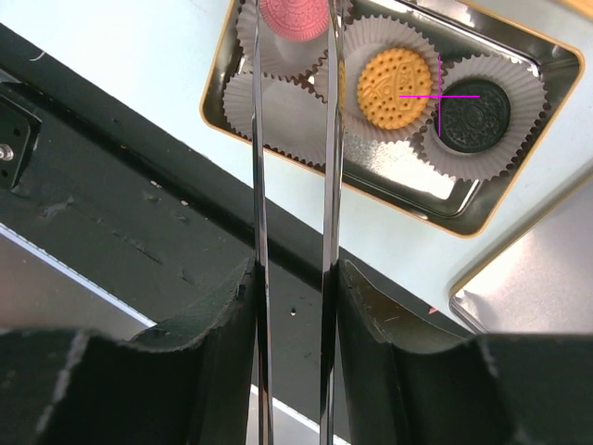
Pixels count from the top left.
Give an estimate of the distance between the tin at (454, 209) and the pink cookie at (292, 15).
16 centimetres.
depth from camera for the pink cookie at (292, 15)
19 centimetres.
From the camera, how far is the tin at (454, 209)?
25 centimetres.
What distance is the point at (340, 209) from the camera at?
28 centimetres.
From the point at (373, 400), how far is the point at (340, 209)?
21 centimetres.
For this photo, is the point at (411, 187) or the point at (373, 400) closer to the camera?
The point at (373, 400).
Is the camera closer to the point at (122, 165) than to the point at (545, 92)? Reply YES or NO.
NO.
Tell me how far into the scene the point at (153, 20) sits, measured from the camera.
26 centimetres.
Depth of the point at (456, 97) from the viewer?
22 centimetres.
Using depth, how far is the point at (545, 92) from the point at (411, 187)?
9 centimetres.
